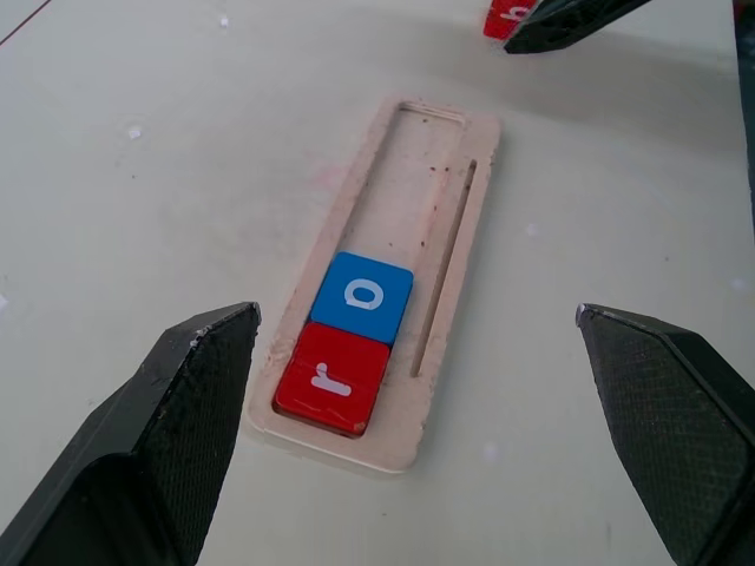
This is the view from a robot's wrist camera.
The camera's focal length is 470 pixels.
Question: Of the red block at <328, 386> and the wooden tray, which is a longer way from the camera?
Answer: wooden tray

Question: Before the grasp: does the red block at <328, 386> fit within a 20 millimetres grip aperture? Return a boolean.
Answer: False

Question: The red block at <328, 386> from the wooden tray at <407, 206>, distance in mm? Just the number.
Answer: 88

Question: Give your best guess for how wide the wooden tray is. (in mm) Just the number.
Answer: 60

